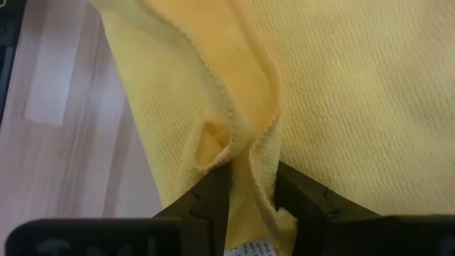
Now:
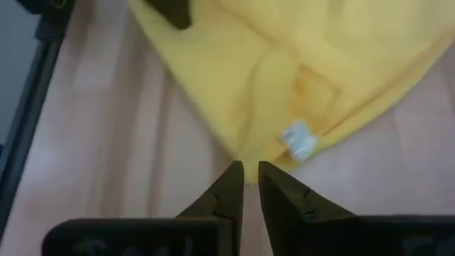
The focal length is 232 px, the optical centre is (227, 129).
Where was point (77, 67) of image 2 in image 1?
[28, 94]
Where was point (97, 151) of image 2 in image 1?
[42, 210]
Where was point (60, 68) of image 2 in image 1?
[12, 92]
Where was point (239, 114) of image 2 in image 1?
hidden
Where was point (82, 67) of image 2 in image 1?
[32, 94]
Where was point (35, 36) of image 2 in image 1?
out of view
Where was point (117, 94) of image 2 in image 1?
[65, 141]
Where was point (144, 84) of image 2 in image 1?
[93, 133]
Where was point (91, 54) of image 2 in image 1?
[42, 77]
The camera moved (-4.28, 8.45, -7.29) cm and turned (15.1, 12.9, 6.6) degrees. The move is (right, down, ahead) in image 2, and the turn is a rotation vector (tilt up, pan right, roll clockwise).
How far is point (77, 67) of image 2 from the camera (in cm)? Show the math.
Same point in image 1: (28, 94)
Lens distortion: small
Without the rotation = (28, 94) rotated by (-15.1, -12.9, -6.6) degrees = (-89, 188)
Parallax in x = -89 - 77 = -166 px
Pixels from centre = -89 - 227 = -316 px
Depth = (focal length * move right - pixels from centre * move ahead) / parallax = (232 * (-4.28) - (-316) * (-7.29)) / (-166) = (-992.96 - 2303.64) / (-166) = -3296.6 / (-166) = 19.9 cm
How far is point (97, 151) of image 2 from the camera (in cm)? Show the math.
Same point in image 1: (42, 210)
Lens distortion: small
Without the rotation = (42, 210) rotated by (-15.1, -12.9, -6.6) degrees = (-95, 362)
Parallax in y = 362 - 151 = 211 px
Pixels from centre = 362 - 129 = 233 px
Depth = (focal length * move down - pixels from centre * move ahead) / parallax = (232 * 8.45 - 233 * (-7.29)) / 211 = (1960.4 - (-1698.57)) / 211 = 3658.97 / 211 = 17.3 cm
